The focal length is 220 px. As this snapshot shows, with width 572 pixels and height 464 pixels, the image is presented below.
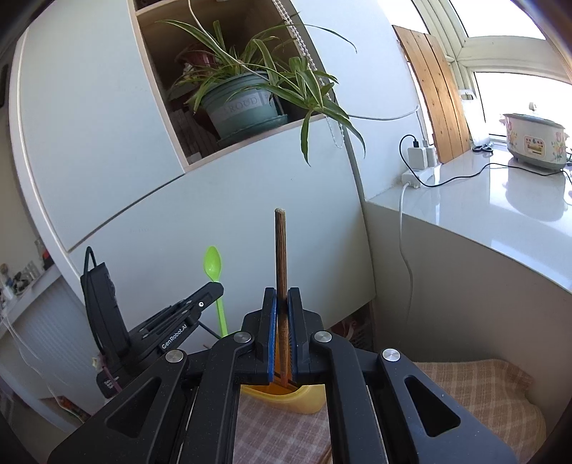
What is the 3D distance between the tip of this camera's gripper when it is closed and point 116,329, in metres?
0.155

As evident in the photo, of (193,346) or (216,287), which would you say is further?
(193,346)

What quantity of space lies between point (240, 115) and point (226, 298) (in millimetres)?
355

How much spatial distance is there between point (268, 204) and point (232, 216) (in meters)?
0.069

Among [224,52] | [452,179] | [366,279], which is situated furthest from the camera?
[366,279]

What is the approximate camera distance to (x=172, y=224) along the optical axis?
1.146 feet

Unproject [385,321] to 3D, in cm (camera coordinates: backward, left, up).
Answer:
(-59.2, -31.9, -26.1)

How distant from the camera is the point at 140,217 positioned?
323mm

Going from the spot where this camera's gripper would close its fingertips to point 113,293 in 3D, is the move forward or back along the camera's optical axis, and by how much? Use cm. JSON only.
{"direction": "forward", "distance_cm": 2.2}

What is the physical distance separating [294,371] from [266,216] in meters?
0.352

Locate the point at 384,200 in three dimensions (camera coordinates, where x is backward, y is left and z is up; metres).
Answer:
(-0.428, -0.218, 0.079)

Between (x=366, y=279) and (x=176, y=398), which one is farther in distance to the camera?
(x=366, y=279)

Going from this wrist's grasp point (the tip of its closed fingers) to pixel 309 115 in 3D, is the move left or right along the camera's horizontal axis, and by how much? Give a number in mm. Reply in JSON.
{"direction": "right", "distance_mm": 31}

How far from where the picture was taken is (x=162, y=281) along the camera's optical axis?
374mm

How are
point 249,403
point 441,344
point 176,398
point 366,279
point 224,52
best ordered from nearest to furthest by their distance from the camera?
point 176,398 < point 224,52 < point 249,403 < point 441,344 < point 366,279

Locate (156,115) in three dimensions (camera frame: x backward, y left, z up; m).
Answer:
(-0.279, 0.206, 0.200)

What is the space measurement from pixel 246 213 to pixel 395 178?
1.178 ft

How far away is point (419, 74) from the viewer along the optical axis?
387 mm

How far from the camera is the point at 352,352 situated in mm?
67

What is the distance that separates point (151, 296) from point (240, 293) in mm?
188

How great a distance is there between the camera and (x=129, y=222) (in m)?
0.318

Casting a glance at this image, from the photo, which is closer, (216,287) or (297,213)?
(216,287)

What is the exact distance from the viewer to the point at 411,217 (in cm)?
34.2

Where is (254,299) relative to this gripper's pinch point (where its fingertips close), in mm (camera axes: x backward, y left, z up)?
(-329, 61, -97)

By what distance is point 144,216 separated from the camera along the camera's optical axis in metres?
0.326

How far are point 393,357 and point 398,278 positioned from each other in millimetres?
455

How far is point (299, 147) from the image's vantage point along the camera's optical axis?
0.381 meters
